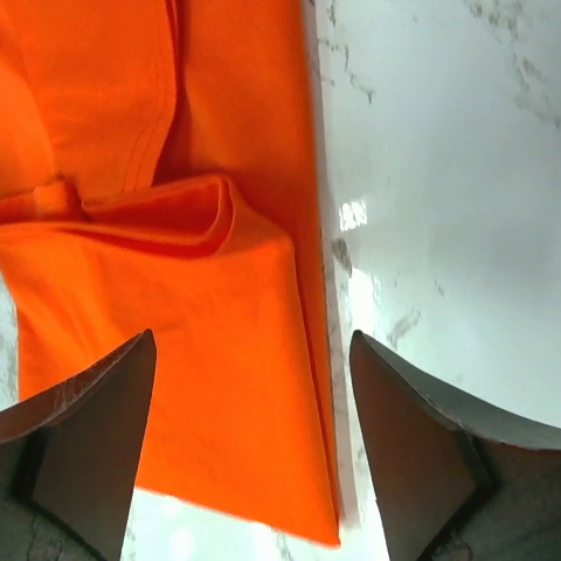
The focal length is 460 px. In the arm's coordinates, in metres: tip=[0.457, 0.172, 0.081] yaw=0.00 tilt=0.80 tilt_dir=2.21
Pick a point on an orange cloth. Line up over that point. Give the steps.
Orange cloth: at (102, 104)
Where the gripper would land: (323, 299)
Gap right in the image ≈ -0.109 m
Gap up in the image ≈ 0.085 m
Image right, in the arm's axes = (cos(yaw), sin(yaw)) = (cos(0.00), sin(0.00)) = (1.000, 0.000)
Image up, in the arm's axes = (-sin(yaw), cos(yaw)) = (0.000, 1.000)
Move = gap right × image right + gap up × image up = -0.109 × (1.000, 0.000) + 0.085 × (0.000, 1.000) = (-0.109, 0.085) m
Goal = tip + move = (0.457, 0.172) + (-0.109, 0.085) = (0.348, 0.257) m
Distance to move = √((-0.109)² + 0.085²) = 0.138 m
Already lined up (within 0.02 m)? 0.138 ≥ 0.02, so no
